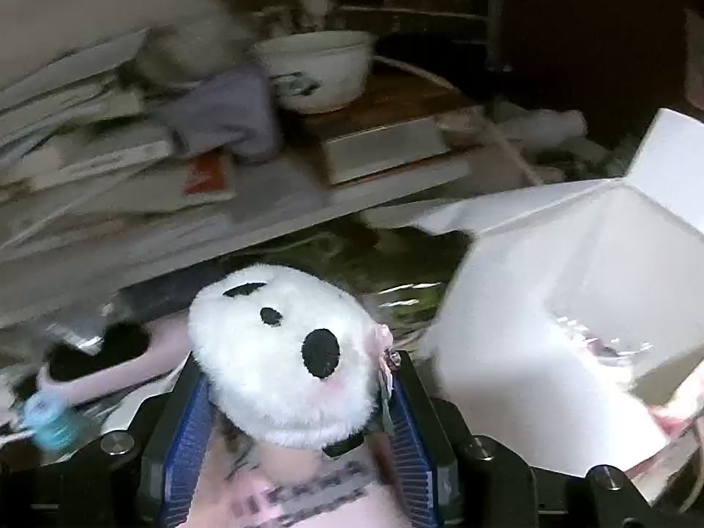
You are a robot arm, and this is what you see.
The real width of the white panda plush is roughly 4.8 cm.
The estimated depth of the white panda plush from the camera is 10.5 cm.
